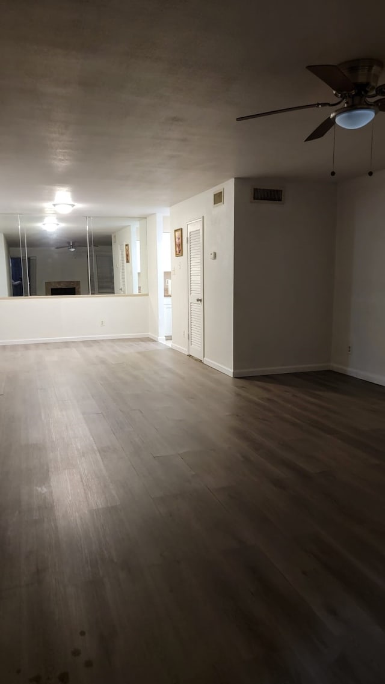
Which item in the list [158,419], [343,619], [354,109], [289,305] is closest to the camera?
[343,619]

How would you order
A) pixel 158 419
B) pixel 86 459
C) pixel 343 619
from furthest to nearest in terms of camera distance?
pixel 158 419
pixel 86 459
pixel 343 619

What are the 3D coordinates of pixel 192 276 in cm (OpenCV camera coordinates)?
(0, -95, 679)

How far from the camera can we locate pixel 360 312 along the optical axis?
18.3 ft

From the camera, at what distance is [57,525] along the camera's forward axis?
2.36m

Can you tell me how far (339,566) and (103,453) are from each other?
183cm

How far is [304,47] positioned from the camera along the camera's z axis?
2.27 meters

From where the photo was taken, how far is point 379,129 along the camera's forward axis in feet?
11.5

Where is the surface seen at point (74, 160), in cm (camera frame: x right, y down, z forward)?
(-111, -171, 438)

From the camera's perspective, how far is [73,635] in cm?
165

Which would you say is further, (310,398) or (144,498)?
(310,398)

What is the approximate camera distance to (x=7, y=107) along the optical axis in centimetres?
297

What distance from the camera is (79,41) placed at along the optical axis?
2.17 meters

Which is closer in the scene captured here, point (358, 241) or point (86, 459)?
point (86, 459)

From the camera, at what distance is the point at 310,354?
6035 mm

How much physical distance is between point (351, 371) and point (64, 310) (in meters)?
5.51

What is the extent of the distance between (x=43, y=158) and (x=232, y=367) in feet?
10.1

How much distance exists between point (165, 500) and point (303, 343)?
3809 millimetres

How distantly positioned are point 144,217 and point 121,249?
75cm

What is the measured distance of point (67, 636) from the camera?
5.38 feet

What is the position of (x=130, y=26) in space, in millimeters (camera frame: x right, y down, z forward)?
(-272, -1396, 2051)

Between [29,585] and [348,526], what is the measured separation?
1.52 meters

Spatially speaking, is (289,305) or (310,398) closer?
(310,398)
